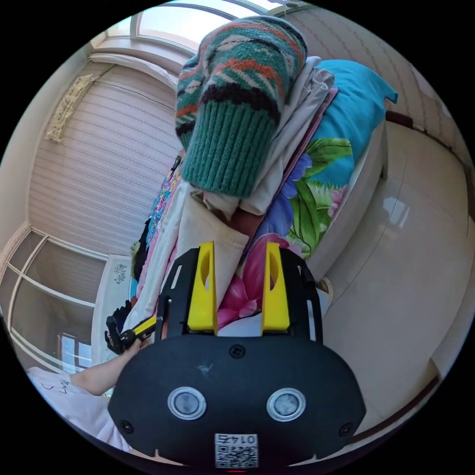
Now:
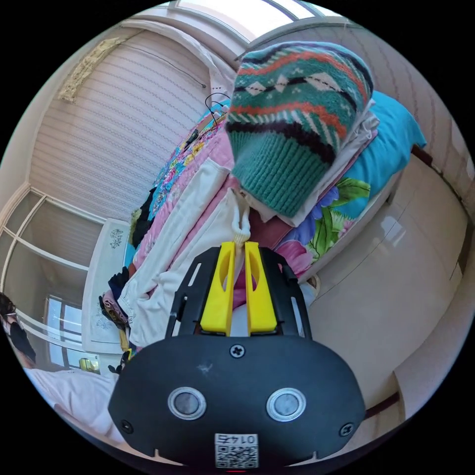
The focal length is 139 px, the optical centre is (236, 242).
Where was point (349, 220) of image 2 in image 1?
[337, 191]
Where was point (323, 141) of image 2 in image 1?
[244, 87]
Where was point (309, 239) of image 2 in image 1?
[288, 227]
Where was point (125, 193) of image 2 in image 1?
[124, 228]
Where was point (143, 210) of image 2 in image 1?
[141, 243]
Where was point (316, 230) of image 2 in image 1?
[294, 212]
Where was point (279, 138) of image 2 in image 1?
[201, 109]
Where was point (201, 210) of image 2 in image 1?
[177, 227]
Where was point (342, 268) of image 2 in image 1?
[352, 263]
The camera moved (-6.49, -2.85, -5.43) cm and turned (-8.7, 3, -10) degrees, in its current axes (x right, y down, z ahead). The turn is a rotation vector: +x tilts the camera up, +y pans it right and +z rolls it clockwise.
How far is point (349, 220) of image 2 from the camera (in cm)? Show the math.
Same point in image 1: (337, 191)
Lens distortion: too large to triangulate
Estimated depth ≈ 19.9 cm
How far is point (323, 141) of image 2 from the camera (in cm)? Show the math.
Same point in image 1: (244, 87)
Lens distortion: too large to triangulate
Estimated depth ≈ 10.5 cm
